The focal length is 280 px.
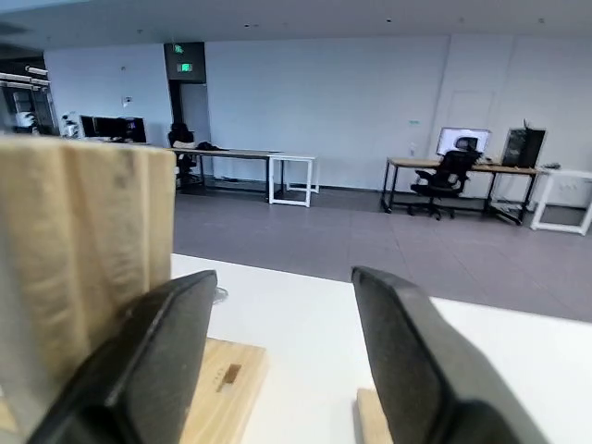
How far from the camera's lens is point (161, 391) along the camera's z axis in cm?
6.3

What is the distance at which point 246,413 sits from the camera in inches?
9.47

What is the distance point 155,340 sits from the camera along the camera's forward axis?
62mm

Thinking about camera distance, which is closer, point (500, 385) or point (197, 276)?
point (500, 385)

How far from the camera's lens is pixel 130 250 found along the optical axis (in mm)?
68

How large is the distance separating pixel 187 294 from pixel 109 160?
38mm

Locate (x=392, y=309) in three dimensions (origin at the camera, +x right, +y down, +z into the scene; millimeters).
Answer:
(25, 16, 68)

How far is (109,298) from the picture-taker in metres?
0.065

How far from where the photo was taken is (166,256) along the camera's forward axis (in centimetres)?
7.9

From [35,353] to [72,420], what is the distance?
0.057ft

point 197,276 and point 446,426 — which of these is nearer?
point 446,426

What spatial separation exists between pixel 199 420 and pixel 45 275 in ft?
0.716

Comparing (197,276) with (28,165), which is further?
(197,276)

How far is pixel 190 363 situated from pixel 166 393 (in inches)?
0.49

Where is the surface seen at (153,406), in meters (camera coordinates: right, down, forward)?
(-0.030, 0.035, 0.060)

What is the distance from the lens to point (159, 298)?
71 mm

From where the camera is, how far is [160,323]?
0.212ft

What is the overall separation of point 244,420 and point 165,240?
0.214 metres

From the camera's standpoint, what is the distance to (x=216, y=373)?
0.265m

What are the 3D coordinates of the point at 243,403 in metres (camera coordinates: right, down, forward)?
(-0.040, 0.133, 0.237)
